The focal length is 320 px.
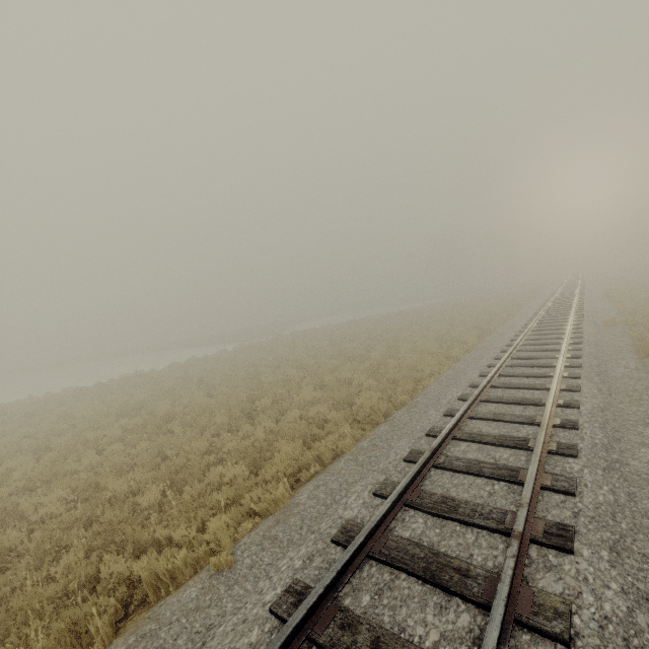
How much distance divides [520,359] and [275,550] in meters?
10.1

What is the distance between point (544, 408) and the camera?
23.4 feet

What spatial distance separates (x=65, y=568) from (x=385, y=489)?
520 centimetres

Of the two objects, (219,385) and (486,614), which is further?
(219,385)

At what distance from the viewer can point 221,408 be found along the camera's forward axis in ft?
40.2

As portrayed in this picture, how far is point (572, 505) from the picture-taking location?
4.19 meters

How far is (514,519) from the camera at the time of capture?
403 cm

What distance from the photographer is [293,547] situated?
4461 millimetres

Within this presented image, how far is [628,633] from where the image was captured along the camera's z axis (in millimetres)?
2754

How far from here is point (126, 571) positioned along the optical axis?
15.9ft

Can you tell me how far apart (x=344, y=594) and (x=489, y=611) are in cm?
142

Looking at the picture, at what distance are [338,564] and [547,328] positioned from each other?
16343mm

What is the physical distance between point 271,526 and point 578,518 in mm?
4106

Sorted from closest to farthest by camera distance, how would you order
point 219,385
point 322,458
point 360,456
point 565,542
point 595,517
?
point 565,542 < point 595,517 < point 360,456 < point 322,458 < point 219,385

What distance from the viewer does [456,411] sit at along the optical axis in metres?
7.60

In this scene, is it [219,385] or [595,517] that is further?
[219,385]

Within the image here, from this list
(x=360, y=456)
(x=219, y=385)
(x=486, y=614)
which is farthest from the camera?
(x=219, y=385)

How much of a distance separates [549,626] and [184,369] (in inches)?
931

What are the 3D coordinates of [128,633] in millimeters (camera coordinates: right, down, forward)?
(-2264, 3563, 3744)

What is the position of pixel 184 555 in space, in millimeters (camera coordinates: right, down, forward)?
(-2063, 3388, 4766)

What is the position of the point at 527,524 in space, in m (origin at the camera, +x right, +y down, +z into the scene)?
(2.44, 2.40, 3.90)

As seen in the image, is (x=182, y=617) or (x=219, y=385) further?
(x=219, y=385)
